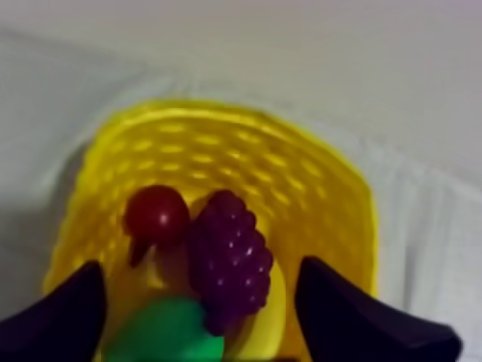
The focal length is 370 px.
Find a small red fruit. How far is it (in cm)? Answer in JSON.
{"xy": [156, 214], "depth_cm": 28.6}
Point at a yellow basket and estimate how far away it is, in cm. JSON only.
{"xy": [188, 144], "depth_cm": 28.7}
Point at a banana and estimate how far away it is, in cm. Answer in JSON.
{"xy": [272, 312], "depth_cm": 27.8}
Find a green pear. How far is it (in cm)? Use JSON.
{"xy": [164, 331], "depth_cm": 23.4}
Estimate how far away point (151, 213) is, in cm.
28.6
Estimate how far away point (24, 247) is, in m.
0.304
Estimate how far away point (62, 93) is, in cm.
38.6
